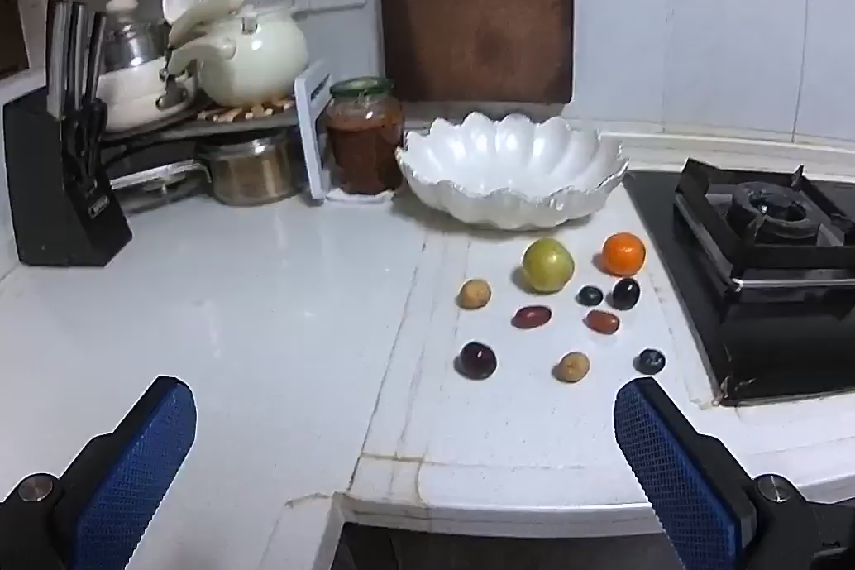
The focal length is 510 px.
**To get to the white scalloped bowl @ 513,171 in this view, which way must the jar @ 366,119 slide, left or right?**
Right.

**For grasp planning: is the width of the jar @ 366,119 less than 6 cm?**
No.

